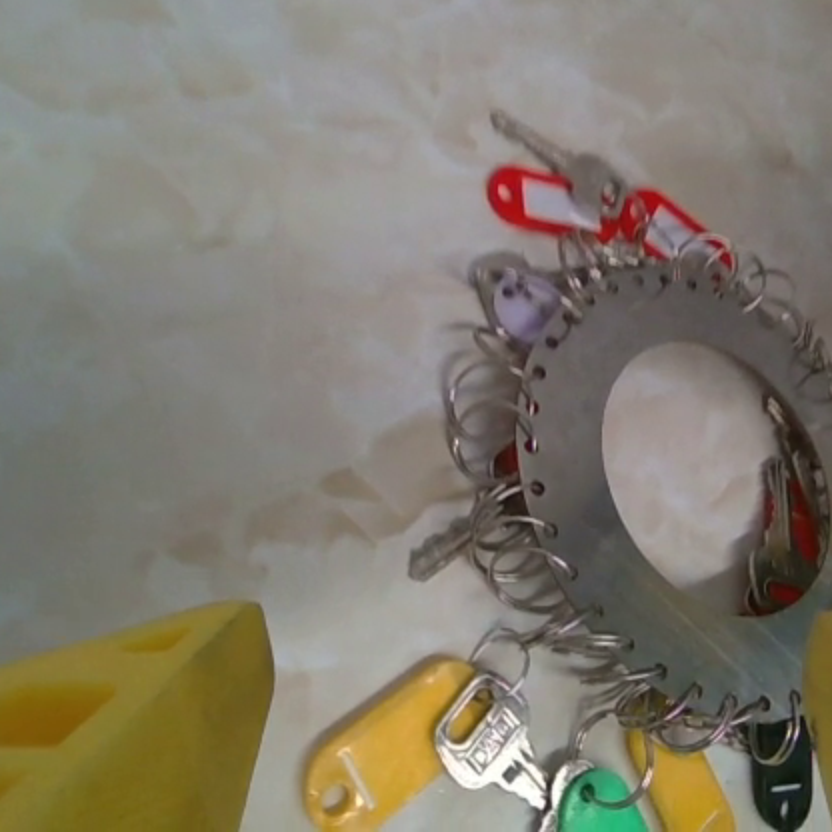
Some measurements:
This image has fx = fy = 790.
Seen by the camera, which item is not farther right, the yellow tag near 375,763 or the black tag near 779,787?
The yellow tag.
In a swap of the black tag near 779,787 and the yellow tag near 375,763, is the black tag near 779,787's trip across the image toward the left or right?
Left.
